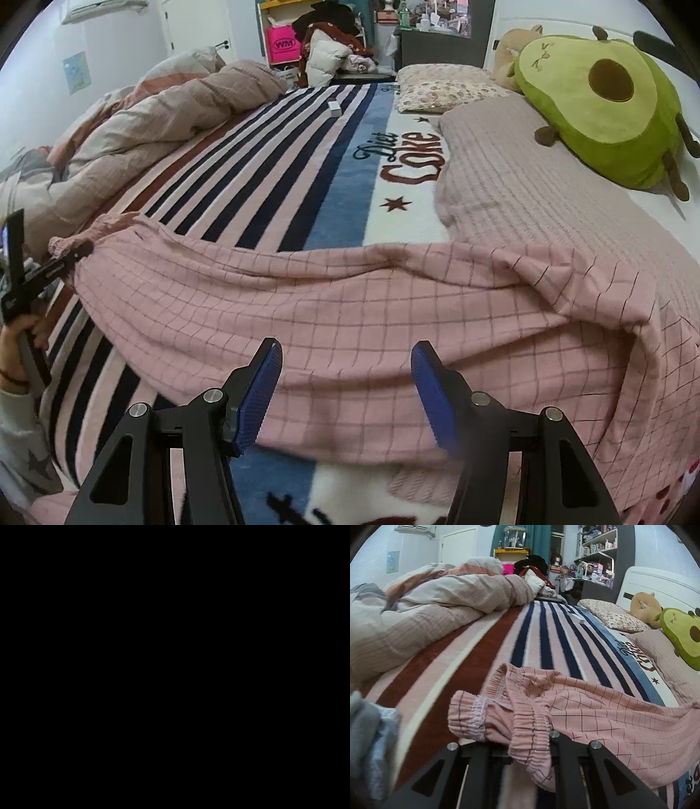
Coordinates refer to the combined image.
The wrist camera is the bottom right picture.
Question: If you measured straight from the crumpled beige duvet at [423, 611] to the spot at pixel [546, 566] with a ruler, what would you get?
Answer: Approx. 75.7 inches

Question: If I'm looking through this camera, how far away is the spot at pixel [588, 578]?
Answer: Approx. 45.4 inches

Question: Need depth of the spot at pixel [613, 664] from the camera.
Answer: Approx. 13.9 inches

